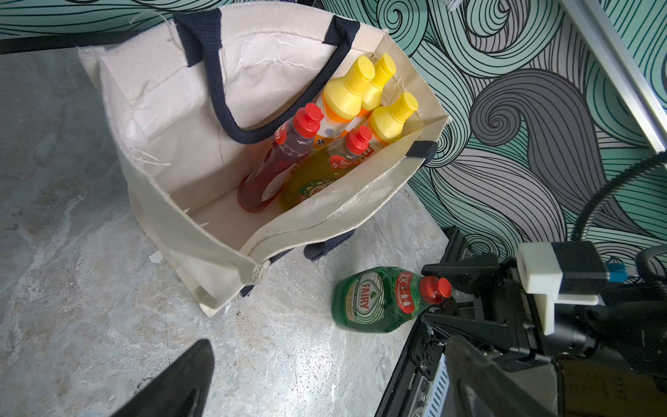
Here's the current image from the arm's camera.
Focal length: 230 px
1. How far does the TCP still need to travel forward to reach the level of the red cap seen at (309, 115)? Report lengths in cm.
21.4 centimeters.
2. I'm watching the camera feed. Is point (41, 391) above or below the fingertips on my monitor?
Below.
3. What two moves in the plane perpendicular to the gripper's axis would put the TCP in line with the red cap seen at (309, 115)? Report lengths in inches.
Left: 0.9 inches, then up: 2.4 inches.
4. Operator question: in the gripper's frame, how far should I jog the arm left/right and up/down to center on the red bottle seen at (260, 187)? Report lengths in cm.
Left: 9.7 centimeters, then down: 3.2 centimeters.
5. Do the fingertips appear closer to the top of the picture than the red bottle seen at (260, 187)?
No.
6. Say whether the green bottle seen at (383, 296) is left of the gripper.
No.
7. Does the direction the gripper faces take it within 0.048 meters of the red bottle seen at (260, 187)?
No.
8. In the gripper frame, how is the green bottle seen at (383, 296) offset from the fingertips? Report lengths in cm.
Right: 7.6 centimeters, then down: 15.9 centimeters, then forward: 18.2 centimeters.
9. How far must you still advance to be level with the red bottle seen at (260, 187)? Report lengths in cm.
25.1 centimeters.
